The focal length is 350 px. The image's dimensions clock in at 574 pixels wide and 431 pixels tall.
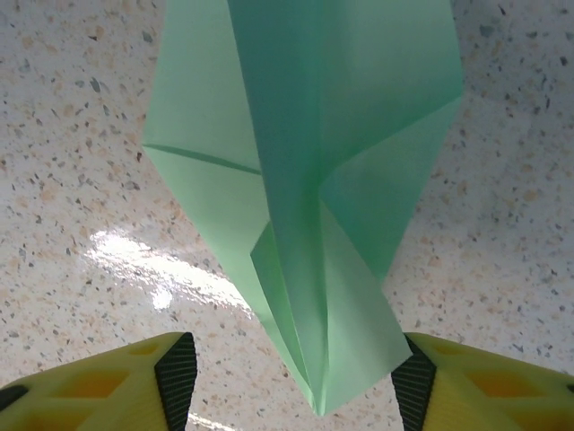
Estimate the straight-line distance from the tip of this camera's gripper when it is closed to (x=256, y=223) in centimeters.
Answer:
5.6

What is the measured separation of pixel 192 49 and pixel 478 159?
0.109 m

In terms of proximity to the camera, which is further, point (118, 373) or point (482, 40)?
point (482, 40)

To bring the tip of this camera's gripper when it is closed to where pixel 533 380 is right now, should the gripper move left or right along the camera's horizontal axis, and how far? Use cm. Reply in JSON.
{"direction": "right", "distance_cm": 4.3}

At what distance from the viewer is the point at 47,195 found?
0.462 ft

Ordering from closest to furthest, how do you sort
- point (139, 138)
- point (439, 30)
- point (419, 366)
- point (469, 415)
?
point (469, 415) < point (419, 366) < point (439, 30) < point (139, 138)

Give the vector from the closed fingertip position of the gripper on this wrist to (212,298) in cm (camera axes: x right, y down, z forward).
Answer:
(-3.3, -0.1, 5.4)

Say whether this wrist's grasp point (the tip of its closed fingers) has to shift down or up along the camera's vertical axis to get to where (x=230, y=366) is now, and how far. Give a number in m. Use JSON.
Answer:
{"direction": "down", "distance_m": 0.030}

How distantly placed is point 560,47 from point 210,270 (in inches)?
5.77

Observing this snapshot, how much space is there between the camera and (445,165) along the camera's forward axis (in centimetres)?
12.6

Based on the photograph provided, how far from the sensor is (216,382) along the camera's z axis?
0.515ft

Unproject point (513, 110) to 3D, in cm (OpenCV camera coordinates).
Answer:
(7.8, -3.7, 12.0)

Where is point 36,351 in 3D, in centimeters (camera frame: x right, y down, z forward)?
(-11.6, 6.1, 16.0)

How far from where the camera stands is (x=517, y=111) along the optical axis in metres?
0.120

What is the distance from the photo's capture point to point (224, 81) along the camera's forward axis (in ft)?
0.407

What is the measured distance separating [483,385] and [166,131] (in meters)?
0.124

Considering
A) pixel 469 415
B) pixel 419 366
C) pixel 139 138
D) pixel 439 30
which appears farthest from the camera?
pixel 139 138

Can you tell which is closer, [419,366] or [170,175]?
[419,366]

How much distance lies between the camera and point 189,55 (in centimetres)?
12.3

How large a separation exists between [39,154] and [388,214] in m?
0.136

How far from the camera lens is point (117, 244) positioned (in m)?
0.144

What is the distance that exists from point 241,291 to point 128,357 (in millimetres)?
72

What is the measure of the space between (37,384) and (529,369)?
0.303 ft

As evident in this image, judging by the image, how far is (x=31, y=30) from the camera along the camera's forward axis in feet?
0.412

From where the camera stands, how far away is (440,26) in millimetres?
111

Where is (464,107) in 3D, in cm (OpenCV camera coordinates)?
(6.1, -3.9, 12.1)
